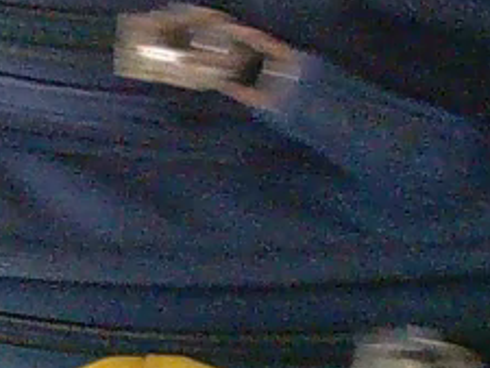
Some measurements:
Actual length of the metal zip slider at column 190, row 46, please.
about 0.9 inches
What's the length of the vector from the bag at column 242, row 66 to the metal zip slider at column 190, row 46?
about 0.3 inches
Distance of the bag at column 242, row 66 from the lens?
about 4.0 inches
